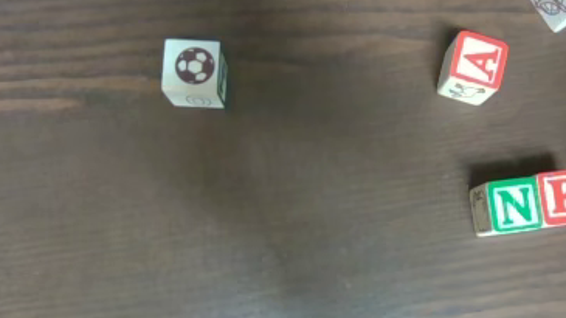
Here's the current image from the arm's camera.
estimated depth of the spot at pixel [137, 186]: 31 cm
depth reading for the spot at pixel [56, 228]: 30 cm
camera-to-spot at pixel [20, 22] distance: 33 cm
